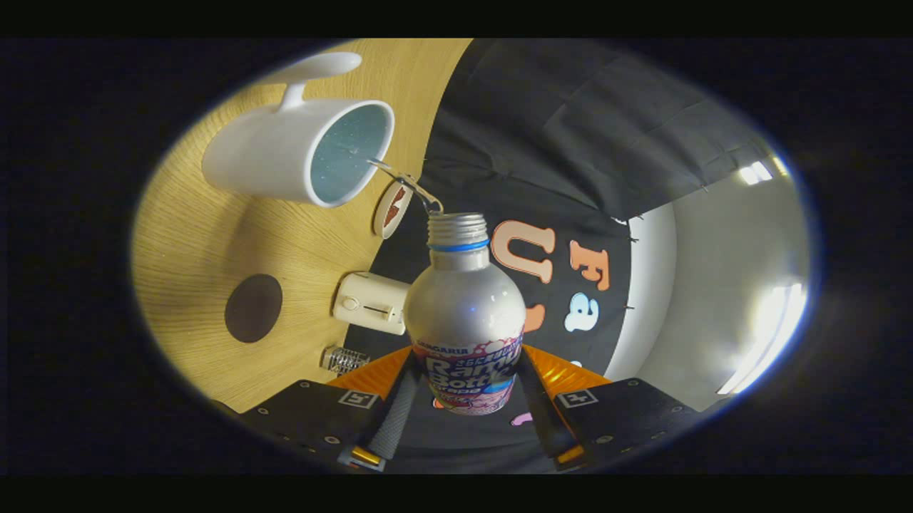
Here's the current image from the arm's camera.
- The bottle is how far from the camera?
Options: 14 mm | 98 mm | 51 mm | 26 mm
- 98 mm
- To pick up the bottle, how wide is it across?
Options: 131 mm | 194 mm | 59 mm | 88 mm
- 59 mm
